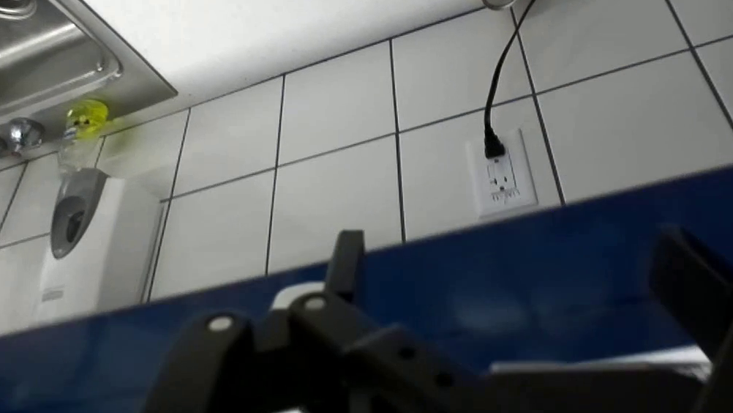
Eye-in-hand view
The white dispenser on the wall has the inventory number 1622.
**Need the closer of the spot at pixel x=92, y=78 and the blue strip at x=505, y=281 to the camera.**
blue strip at x=505, y=281

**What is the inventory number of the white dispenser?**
The white dispenser's inventory number is 1622.

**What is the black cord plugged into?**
The black cord is plugged into a white outlet on the tiled wall.

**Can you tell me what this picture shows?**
It shows a tilted view of a kitchen area with a metal sink, a white tiled wall with a dispenser and a plugged-in outlet, a blue surface, and dark gripper parts in the foreground.

